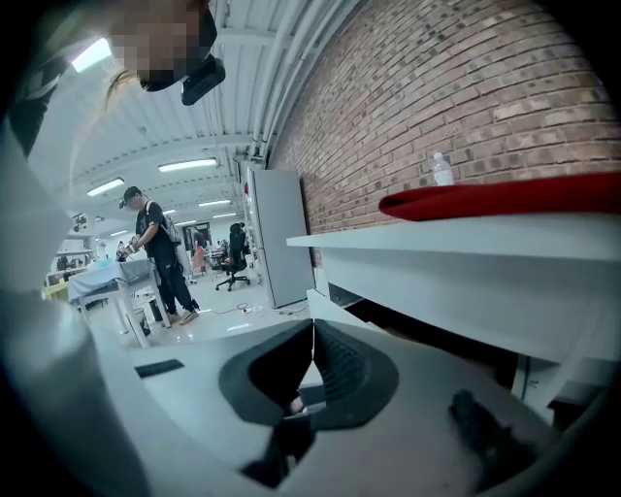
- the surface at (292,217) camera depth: 1.55 m
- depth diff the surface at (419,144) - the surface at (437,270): 0.39 m
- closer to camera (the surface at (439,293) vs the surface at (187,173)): The surface at (439,293)
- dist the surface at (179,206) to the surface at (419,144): 5.12 m
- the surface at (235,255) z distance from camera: 2.43 m
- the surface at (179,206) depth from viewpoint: 3.20 m
